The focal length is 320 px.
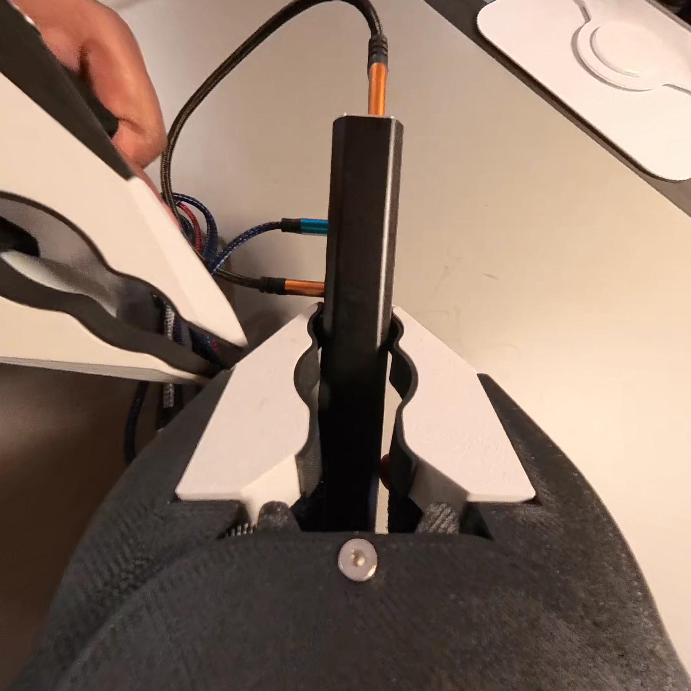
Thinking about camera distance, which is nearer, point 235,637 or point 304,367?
point 235,637

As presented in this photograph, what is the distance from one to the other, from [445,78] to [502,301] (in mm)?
198

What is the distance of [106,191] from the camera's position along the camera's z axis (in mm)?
90

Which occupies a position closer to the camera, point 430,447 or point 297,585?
point 297,585

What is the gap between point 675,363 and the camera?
0.196 metres

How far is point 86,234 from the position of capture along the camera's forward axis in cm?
9.3

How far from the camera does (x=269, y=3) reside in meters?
0.272

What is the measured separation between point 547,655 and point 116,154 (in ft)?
0.444

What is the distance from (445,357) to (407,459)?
41mm

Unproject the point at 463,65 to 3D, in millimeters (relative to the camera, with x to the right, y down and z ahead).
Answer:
(100, -235, 260)

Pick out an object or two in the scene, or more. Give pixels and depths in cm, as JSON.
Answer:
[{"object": "orange plug", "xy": [302, 285], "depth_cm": 13.7}, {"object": "blue plug", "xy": [311, 227], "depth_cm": 13.7}, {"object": "black USB hub", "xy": [363, 202], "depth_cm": 10.5}, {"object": "orange collar", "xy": [377, 85], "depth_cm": 11.0}]

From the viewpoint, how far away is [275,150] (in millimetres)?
232

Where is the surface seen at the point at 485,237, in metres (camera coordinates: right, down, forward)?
(0.098, -0.075, 0.217)

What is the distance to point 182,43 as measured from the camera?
0.841 ft

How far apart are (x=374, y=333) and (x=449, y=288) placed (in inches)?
4.58

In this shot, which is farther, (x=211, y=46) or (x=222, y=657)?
(x=211, y=46)

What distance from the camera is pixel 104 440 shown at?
0.178 m

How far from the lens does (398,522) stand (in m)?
0.168
